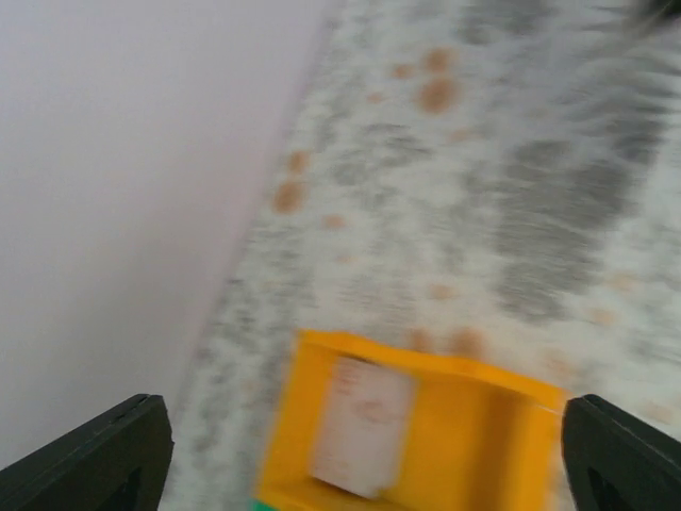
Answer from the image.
Which object, the spot at column 139, row 421 or the spot at column 93, row 241, has more distance to the camera?
Answer: It would be the spot at column 93, row 241.
I need to know if the spot at column 396, row 437 is closer than 0.63 meters to the camera.
Answer: Yes.
How far is the spot at column 139, row 421 away from the spot at column 396, row 437? A rough figure will do.
Answer: I'd say 0.29 meters.
Which one's further back, the spot at column 231, row 470 or the spot at column 535, row 480?
Answer: It would be the spot at column 231, row 470.
When you look at this photo, can you tell me which of the two, the spot at column 362, row 203 or the spot at column 562, row 177, is positioned farther away from the camera that took it?
Answer: Looks like the spot at column 362, row 203.
